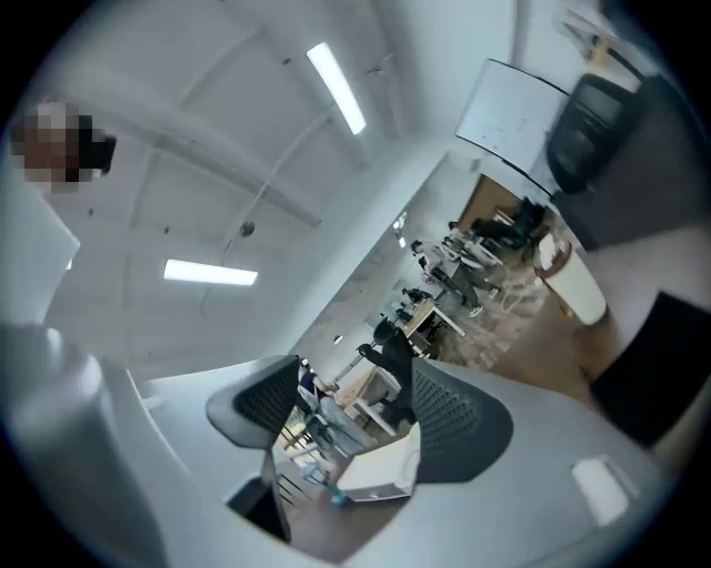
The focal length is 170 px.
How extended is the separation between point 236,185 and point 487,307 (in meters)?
3.866

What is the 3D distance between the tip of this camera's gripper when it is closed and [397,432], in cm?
230.6

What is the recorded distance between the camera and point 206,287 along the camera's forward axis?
240.5 centimetres

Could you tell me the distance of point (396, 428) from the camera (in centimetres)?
157.0

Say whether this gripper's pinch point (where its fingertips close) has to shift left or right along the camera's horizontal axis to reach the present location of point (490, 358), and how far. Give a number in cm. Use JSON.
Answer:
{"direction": "right", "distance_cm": 134.0}

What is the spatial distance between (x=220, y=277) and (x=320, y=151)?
2.336m

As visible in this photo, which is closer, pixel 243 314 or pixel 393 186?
pixel 393 186

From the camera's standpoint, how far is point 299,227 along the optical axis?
124.10 inches

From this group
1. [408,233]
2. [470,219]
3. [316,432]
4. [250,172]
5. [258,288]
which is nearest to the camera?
[316,432]

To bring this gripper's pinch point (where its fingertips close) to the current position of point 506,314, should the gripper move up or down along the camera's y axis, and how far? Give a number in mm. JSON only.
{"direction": "down", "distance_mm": 362}

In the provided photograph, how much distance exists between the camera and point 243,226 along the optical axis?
160.0 cm

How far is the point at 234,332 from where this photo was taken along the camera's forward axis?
3.669 meters

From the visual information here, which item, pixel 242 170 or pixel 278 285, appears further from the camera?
pixel 278 285

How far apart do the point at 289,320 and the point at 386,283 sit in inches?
124.94

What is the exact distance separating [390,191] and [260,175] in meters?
2.113

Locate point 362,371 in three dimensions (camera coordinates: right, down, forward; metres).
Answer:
(0.102, 1.518, 2.579)

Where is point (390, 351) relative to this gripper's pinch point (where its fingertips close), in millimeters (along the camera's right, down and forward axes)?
(280, 523, 1170)

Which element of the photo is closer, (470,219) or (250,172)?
(250,172)

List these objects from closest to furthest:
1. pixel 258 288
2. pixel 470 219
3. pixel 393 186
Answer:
pixel 393 186 < pixel 258 288 < pixel 470 219

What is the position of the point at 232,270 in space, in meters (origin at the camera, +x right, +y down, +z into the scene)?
(-1.520, -0.118, 1.790)

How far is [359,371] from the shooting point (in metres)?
2.595

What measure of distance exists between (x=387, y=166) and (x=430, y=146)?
952 millimetres

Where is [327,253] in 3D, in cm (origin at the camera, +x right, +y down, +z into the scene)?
(-55.4, -49.7, 311.6)

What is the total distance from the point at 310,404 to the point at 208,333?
318.9 centimetres

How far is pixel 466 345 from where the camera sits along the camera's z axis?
1934 mm

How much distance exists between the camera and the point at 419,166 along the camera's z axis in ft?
8.612

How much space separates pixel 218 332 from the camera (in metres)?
3.191
